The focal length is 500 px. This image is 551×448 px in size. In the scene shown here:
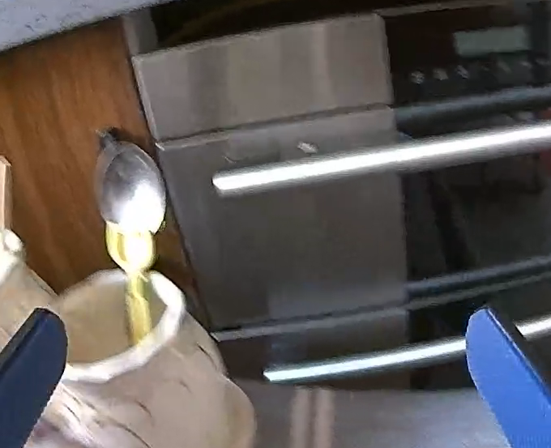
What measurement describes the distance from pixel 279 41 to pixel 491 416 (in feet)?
1.01

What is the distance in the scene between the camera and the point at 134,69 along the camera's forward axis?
384 millimetres

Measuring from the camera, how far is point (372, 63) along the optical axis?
0.38 metres

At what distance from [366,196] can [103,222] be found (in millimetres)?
246

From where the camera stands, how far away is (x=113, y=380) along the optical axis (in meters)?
0.21

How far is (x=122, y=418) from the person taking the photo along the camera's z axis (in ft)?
0.71

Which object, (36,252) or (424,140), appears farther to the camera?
(36,252)

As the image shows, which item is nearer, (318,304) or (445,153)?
(445,153)

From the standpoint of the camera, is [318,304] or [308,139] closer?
[308,139]

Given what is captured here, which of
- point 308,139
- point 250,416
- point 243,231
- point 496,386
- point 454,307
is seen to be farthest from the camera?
point 454,307

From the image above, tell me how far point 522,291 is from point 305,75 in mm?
332

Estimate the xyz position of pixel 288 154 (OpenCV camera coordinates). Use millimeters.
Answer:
(11, -59, 420)

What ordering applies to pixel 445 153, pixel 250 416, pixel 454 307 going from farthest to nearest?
pixel 454 307, pixel 445 153, pixel 250 416

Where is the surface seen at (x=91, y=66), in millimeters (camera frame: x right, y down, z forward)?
(-152, -129, 379)

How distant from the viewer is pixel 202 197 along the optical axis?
0.44 meters

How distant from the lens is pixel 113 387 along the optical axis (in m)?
0.21

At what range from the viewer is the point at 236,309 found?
0.51 m

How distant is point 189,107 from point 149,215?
16.5cm

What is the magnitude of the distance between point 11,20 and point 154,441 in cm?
32.2

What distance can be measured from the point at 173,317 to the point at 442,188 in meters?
0.29

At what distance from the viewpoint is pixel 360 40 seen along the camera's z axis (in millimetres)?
370

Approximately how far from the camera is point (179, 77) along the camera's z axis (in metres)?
0.39

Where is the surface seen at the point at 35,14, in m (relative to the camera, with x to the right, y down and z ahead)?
(-0.186, -0.158, 0.329)
